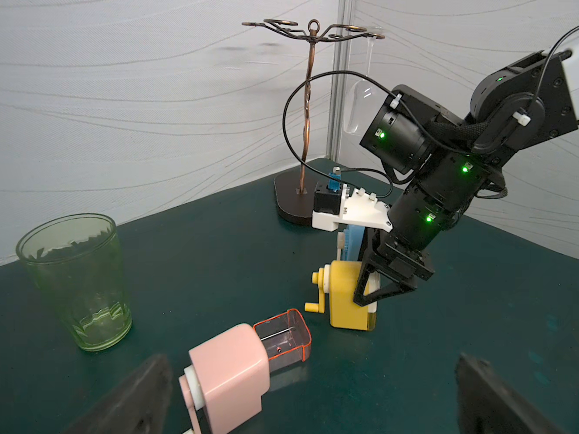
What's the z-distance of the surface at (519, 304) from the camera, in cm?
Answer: 42.4 cm
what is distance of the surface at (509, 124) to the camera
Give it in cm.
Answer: 21.7 cm
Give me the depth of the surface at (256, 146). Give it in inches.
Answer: 29.5 in
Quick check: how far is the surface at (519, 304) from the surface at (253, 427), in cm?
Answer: 41.5 cm
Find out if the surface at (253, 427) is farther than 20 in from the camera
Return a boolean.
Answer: false
